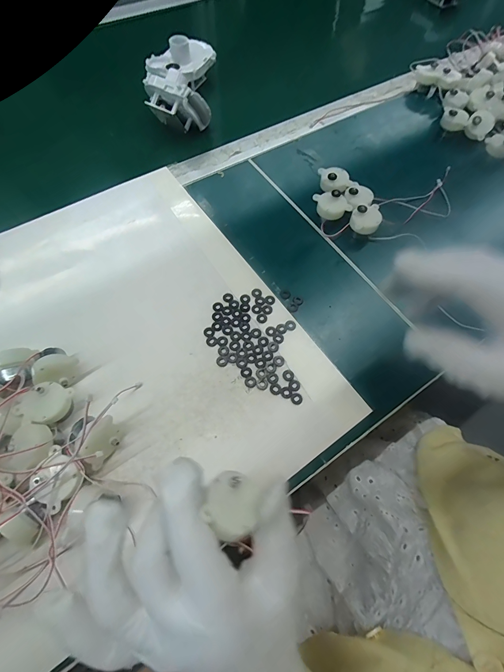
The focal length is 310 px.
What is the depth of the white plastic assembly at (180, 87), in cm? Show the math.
Opposite edges: (181, 34), (182, 131)
Actual size ~ 13.6 cm
Size in the image = sqrt((182 - 181)**2 + (131 - 34)**2) = 97 px
Distance = focal length * actual size / size in the image = 310 * 13.6 / 97 = 43.5 cm
